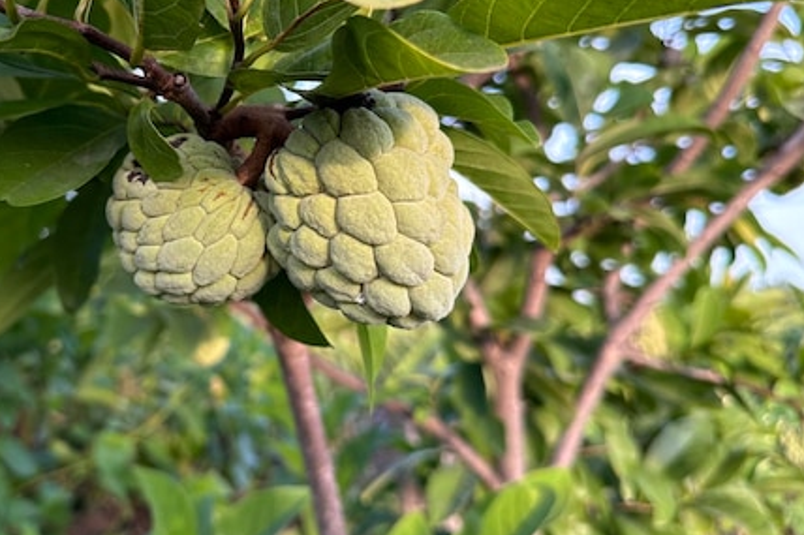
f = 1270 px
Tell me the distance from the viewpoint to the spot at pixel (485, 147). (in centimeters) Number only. 54.1
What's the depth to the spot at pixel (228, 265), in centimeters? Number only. 50.5
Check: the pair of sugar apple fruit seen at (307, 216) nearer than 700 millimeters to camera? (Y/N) Y
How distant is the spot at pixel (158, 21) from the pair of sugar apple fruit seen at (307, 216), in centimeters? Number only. 9.2
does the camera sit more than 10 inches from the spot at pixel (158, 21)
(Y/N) Y
